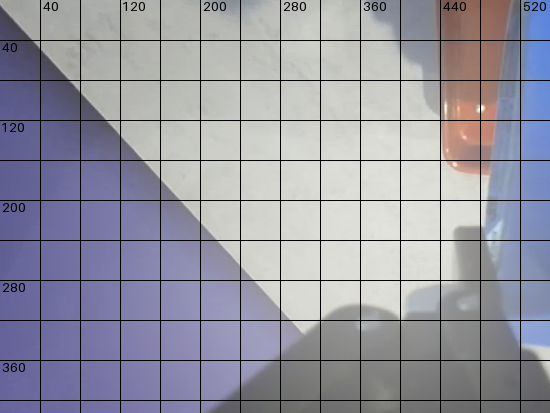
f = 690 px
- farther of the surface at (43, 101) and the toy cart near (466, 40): The surface at (43, 101).
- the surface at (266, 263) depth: 416 millimeters.
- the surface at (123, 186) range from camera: 411 millimeters.
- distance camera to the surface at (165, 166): 398 millimeters.
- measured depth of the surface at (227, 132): 365 millimeters.
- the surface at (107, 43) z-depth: 359 millimeters.
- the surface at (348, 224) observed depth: 372 millimeters.
